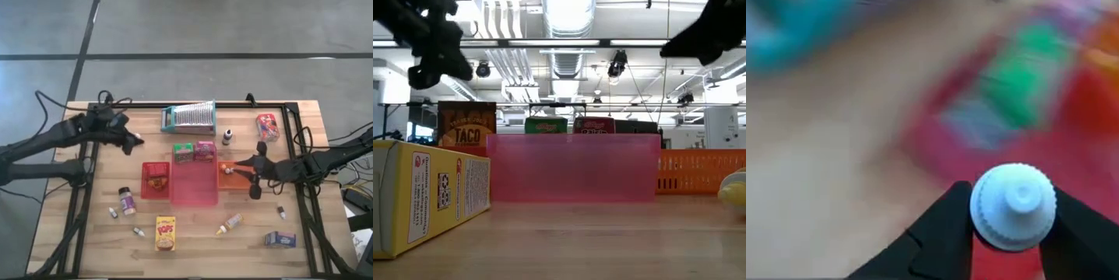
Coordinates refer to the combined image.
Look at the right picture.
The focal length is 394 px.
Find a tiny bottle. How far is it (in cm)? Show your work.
Location: (1014, 205)
Edge pixels: (1012, 164), (1012, 251)
Apparent size = 251 - 164 = 87 px
Actual size ~ 1.7 cm
Distance = focal length * actual size / apparent size = 394 * 1.7 / 87 = 7.7 cm
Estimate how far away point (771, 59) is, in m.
0.25
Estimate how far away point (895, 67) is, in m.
0.35
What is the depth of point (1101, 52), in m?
0.42
